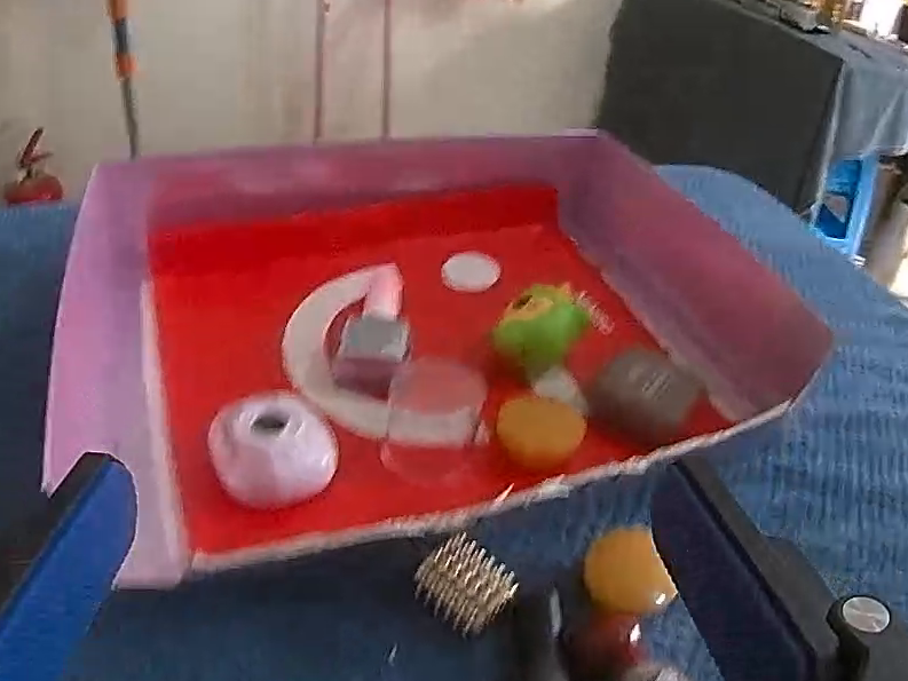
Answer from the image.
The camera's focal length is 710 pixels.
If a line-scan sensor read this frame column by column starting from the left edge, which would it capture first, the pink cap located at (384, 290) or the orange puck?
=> The pink cap.
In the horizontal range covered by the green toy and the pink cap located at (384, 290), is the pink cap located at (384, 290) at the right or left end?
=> Left.
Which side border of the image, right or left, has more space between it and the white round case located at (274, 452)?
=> Right.
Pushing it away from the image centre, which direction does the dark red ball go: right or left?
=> Right.
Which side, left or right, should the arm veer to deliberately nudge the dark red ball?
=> Right.
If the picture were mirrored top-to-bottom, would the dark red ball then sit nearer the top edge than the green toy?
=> Yes.
